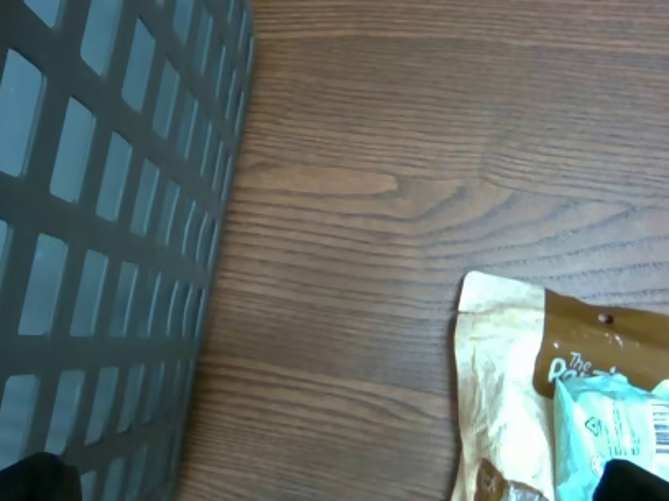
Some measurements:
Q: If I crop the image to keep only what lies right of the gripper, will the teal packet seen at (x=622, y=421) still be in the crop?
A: yes
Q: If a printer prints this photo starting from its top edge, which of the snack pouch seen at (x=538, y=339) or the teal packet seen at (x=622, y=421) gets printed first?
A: the snack pouch
